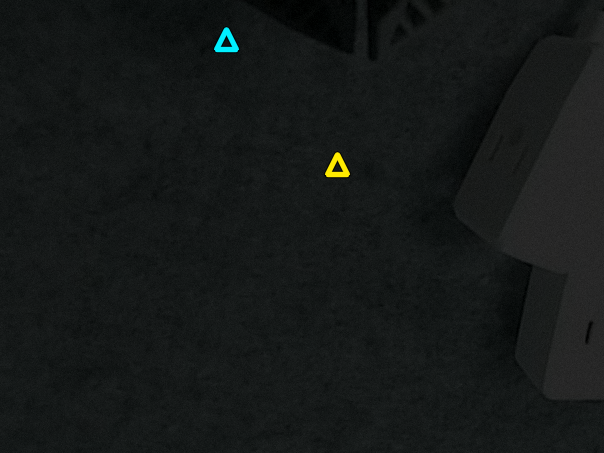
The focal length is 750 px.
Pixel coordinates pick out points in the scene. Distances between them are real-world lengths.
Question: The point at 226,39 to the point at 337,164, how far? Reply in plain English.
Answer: About 4.1 centimeters.

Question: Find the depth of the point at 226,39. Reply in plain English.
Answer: 16.5 centimeters, roughly.

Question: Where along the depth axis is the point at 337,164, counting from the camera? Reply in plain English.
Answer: About 18.3 centimeters.

